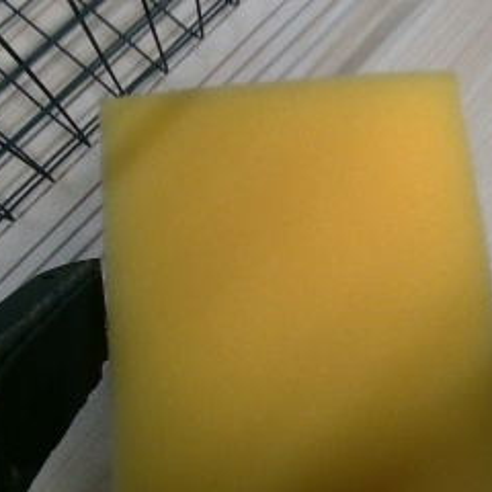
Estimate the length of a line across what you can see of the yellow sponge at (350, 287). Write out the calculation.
Physical size ≈ 6.7 cm
Edges: (108, 301), (490, 280)
Size in pixels = √((490 - 108)² + (301 - 280)²) = 383 px
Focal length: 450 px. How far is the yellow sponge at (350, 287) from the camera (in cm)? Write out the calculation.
Distance from the camera = focal length · physical size / size in pixels = 450 · 6.7 / 383 = 7.9 cm
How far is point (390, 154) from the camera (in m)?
0.08
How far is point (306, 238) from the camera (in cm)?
8.0
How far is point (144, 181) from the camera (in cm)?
8.1
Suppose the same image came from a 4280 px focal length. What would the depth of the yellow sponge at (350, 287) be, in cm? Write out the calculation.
Distance from the camera = focal length · physical size / size in pixels = 4280 · 6.7 / 383 = 74.9 cm
